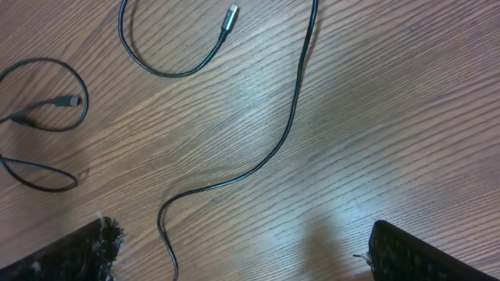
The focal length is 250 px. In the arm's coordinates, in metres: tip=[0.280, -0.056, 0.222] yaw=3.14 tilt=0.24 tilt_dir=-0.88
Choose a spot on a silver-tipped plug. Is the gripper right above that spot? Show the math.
Silver-tipped plug: pixel (230, 20)
Spot straight below the gripper: (278, 122)
Offset right in the image ~ -0.058 m
Offset up in the image ~ 0.119 m
Image right, in the arm's axes = (cos(yaw), sin(yaw)) = (cos(3.14), sin(3.14)) = (-1.000, 0.002)
Image up, in the arm's axes = (-sin(yaw), cos(yaw)) = (-0.002, -1.000)
Move = offset right * image right + offset up * image up = -0.058 * (-1.000, 0.002) + 0.119 * (-0.002, -1.000) = (0.058, -0.119) m
New position = tip + move = (0.280, -0.056) + (0.058, -0.119) = (0.338, -0.175) m
Length of the move = sqrt(0.058**2 + (-0.119)**2) = 0.132 m
Lined up (within 0.02 m)? 0.132 >= 0.02, so no
